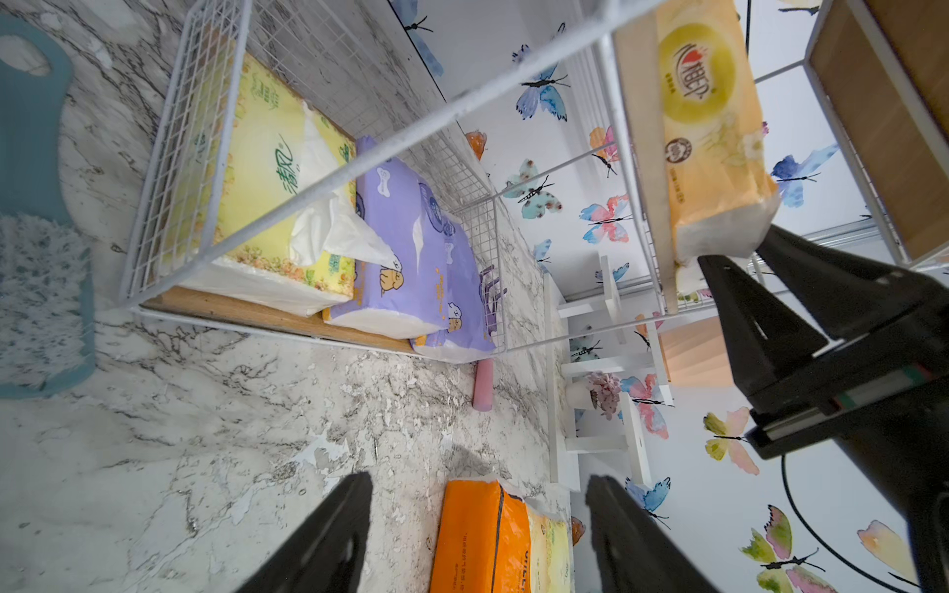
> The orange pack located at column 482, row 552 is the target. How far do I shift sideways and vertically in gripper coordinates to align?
right 0.1 in, then down 9.5 in
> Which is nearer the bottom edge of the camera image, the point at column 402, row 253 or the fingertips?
the fingertips
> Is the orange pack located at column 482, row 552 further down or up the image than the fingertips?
down
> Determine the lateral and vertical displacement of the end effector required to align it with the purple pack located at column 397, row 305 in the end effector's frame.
left 2.4 in, then down 1.0 in
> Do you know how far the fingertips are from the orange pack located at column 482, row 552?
roughly 10.5 in
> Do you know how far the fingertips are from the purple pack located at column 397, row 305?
roughly 6.6 in
